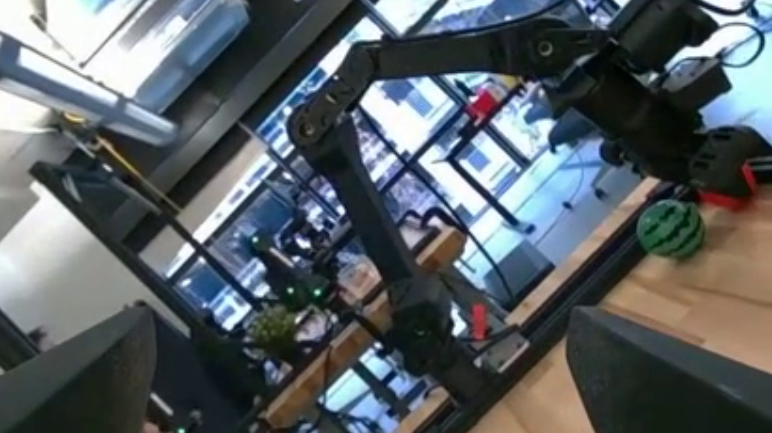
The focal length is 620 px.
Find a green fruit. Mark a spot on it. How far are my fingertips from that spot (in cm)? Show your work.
Where the fingertips would meet: at (380, 332), depth ≈ 10.9 cm
Green fruit: at (669, 223), depth ≈ 62.2 cm
Forward = object depth - fingertip depth = 62.2 - 10.9 = 51.3 cm
Right of the fingertips ≈ 34.5 cm
Down from the fingertips ≈ -2.4 cm
Total distance = √(forward² + right² + down²) = √(51.3² + 34.5² + (-2.4)²) = 61.9 cm
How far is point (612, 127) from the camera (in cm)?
58.7
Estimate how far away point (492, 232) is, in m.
3.920
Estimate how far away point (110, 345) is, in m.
0.088
